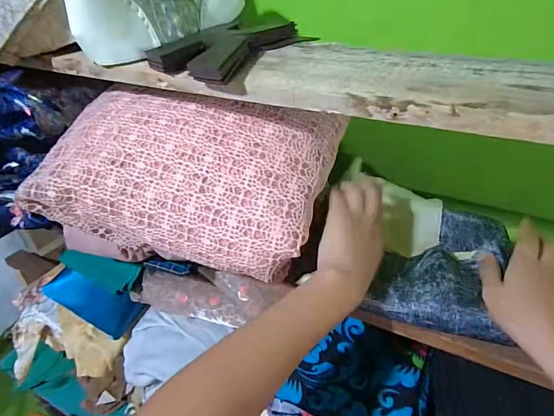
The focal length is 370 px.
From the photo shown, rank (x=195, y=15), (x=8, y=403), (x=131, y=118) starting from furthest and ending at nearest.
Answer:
(x=8, y=403)
(x=195, y=15)
(x=131, y=118)

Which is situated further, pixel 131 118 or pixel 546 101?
pixel 131 118

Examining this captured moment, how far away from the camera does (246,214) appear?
34.6 cm

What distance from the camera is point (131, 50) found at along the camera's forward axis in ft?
1.244

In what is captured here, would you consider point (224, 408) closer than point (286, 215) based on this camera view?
Yes

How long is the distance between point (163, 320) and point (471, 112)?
0.479 meters

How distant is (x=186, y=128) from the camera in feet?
1.243

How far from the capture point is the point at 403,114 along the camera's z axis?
0.280m

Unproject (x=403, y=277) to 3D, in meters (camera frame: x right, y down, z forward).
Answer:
(0.130, 0.072, 0.385)

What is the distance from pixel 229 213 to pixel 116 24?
21.4 cm

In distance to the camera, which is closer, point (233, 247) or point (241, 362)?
point (241, 362)

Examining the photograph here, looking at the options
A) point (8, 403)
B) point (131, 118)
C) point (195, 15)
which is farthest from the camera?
point (8, 403)

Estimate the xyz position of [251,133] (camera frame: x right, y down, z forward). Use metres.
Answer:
(-0.026, -0.076, 0.378)

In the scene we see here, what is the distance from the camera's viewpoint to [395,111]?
0.280 meters

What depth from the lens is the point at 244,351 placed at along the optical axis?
11.30 inches

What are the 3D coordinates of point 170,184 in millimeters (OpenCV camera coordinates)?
(-103, -23, 362)

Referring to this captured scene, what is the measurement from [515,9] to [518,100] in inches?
21.80

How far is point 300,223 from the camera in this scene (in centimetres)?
34.9

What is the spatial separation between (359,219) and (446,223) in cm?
16.4

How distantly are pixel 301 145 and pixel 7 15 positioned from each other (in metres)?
0.319

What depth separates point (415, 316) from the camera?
0.357m

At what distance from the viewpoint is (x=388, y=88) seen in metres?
0.297

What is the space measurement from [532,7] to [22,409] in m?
1.528
